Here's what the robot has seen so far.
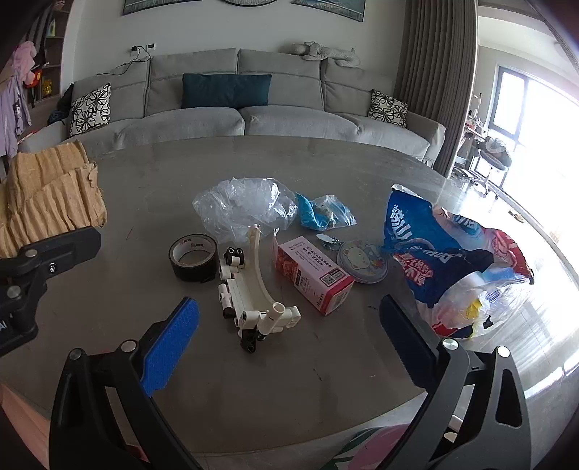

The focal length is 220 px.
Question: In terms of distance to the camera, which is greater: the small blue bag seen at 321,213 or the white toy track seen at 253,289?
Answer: small blue bag

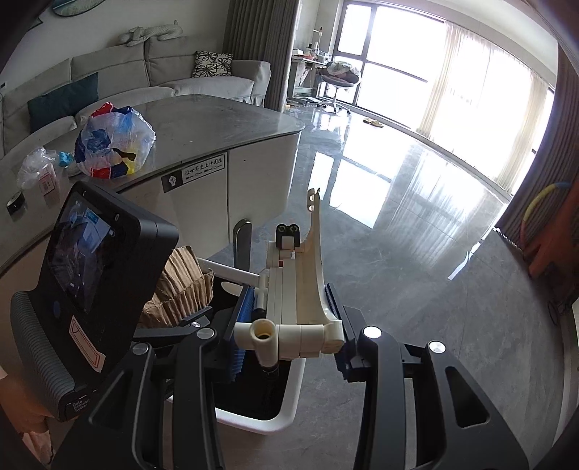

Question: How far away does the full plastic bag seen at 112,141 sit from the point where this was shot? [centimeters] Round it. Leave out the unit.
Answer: 20

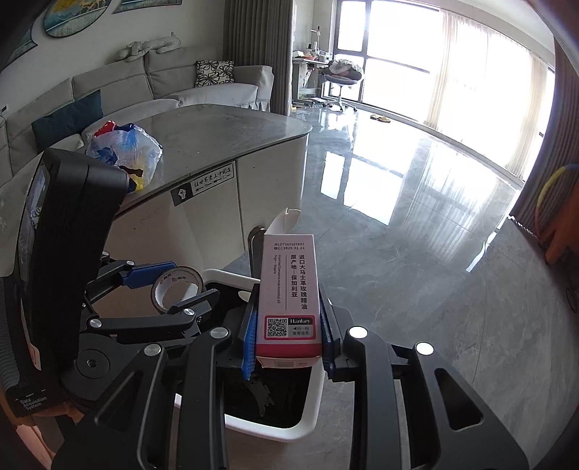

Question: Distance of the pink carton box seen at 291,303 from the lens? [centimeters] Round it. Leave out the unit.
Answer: 10

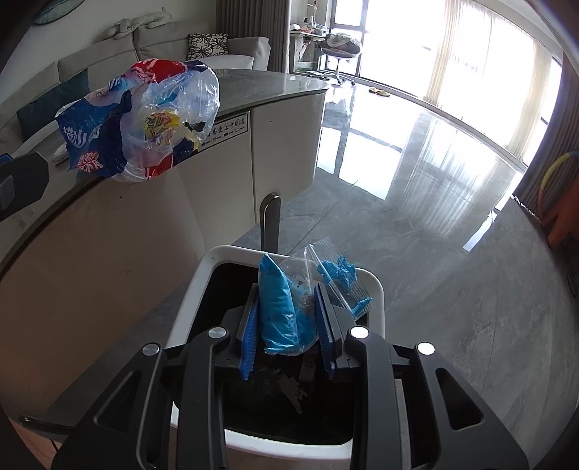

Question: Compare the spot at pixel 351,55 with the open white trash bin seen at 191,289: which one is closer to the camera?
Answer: open white trash bin seen at 191,289

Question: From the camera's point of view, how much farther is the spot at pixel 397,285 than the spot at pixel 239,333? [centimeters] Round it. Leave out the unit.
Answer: 48

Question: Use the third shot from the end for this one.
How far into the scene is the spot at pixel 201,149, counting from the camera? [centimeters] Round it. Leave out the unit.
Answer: 32

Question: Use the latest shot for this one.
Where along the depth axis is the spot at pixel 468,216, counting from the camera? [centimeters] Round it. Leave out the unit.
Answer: 81

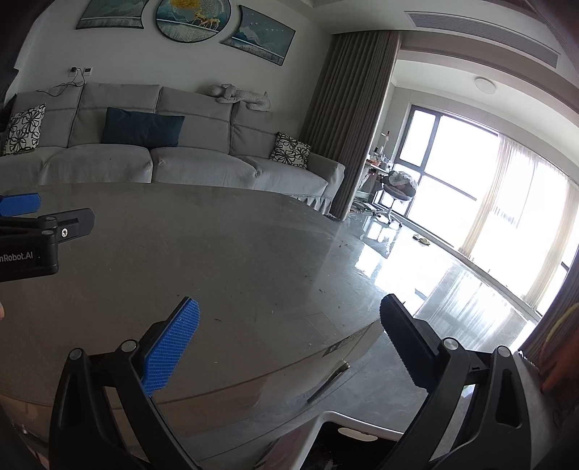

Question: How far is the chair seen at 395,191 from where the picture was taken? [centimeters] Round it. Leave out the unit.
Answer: 304

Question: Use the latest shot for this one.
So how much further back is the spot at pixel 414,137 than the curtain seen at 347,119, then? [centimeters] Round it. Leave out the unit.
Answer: 114

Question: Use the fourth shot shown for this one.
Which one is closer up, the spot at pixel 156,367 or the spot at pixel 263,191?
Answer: spot at pixel 156,367

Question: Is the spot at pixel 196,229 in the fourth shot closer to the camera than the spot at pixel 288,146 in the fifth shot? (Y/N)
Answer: Y

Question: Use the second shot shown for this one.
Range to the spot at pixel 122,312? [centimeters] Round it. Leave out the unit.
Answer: 7

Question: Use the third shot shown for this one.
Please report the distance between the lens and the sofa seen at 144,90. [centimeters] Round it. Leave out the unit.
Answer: 133

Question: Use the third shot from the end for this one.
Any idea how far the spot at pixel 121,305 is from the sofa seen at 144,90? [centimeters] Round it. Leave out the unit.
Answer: 203

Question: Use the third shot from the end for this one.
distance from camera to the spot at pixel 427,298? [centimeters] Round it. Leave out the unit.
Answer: 62

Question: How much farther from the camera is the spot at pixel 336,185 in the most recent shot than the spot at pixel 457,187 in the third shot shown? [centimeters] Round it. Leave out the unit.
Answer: 81

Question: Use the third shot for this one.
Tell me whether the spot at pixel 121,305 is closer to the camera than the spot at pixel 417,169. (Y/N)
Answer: Y

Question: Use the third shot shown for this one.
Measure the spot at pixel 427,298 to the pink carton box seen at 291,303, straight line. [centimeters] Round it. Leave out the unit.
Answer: 73

